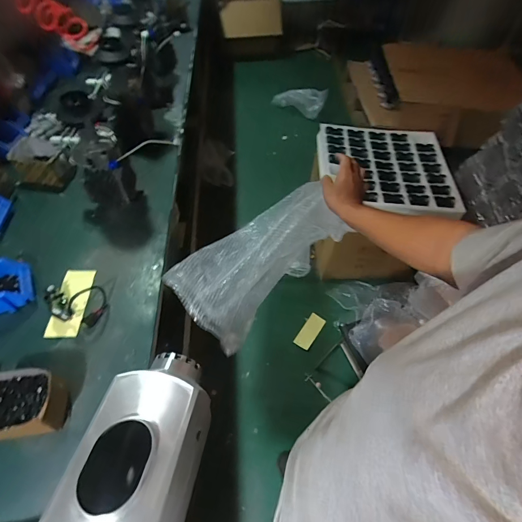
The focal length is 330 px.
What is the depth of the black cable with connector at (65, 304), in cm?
80.1
